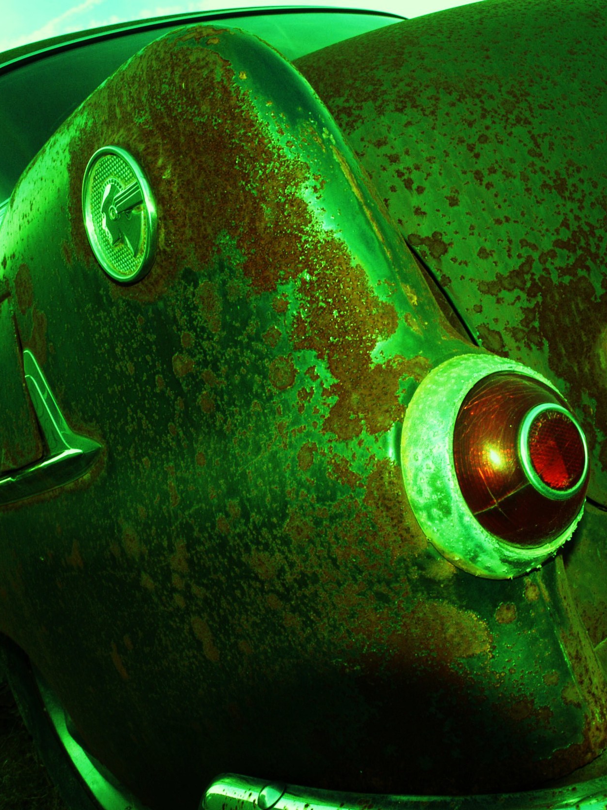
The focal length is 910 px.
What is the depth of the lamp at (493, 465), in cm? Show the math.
Edge pixels: (493, 354), (493, 578)
Actual size ≈ 15.3 cm
Apparent size = 578 − 354 = 224 px
Depth = focal length × actual size ÷ apparent size = 910 × 15.3 ÷ 224 = 62.2 cm
